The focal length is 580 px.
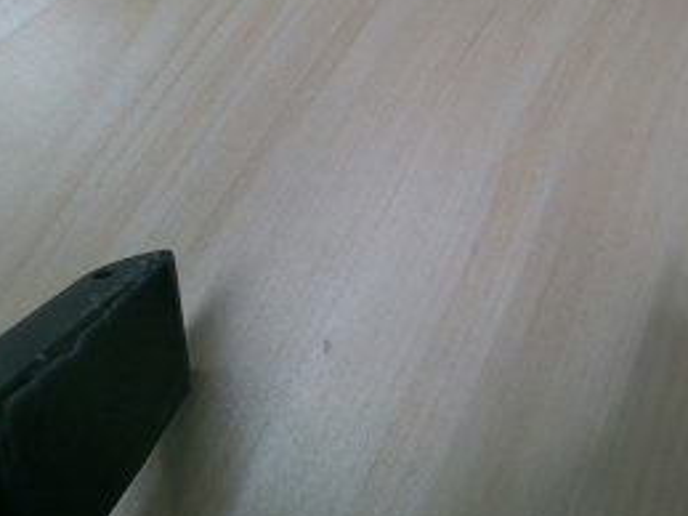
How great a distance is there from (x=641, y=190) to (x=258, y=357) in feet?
0.262

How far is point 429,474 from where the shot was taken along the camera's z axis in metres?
0.093

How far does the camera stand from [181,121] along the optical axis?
125 millimetres

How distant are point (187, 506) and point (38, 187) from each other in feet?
0.229

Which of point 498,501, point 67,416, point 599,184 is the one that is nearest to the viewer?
point 67,416

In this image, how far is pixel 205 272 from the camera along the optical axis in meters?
0.111

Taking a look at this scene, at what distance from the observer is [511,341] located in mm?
100

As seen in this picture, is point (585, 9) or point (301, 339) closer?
point (301, 339)

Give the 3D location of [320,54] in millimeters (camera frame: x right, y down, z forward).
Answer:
(-5, -46, 130)

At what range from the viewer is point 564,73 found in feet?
0.398

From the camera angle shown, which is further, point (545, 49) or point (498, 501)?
point (545, 49)

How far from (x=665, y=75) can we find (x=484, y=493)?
96mm

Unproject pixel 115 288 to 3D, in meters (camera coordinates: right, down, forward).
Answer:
(-0.029, 0.004, 0.079)

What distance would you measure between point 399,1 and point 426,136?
0.039m

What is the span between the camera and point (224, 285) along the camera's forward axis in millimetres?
109

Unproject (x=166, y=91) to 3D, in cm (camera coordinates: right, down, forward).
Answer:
(-3.8, -3.6, 12.9)

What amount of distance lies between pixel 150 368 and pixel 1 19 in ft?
0.350

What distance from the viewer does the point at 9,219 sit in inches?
4.69

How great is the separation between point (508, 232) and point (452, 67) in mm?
42

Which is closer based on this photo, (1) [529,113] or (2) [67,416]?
(2) [67,416]

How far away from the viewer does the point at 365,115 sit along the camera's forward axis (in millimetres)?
122

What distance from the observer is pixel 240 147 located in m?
0.121

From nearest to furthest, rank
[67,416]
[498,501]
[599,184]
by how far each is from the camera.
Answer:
[67,416] < [498,501] < [599,184]
